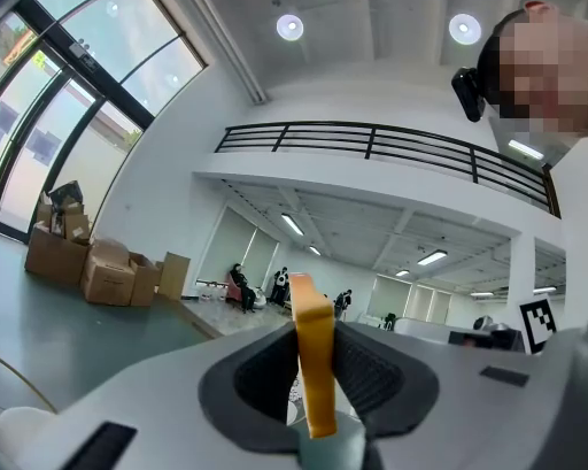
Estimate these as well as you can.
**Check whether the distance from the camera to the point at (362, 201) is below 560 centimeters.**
Yep

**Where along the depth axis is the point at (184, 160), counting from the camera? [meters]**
2.954 meters

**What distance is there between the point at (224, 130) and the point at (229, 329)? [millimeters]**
4229 millimeters

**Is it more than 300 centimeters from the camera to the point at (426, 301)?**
Yep

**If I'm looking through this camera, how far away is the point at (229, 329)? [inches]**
121.4 inches

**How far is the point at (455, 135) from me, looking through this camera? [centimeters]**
192.7 centimeters

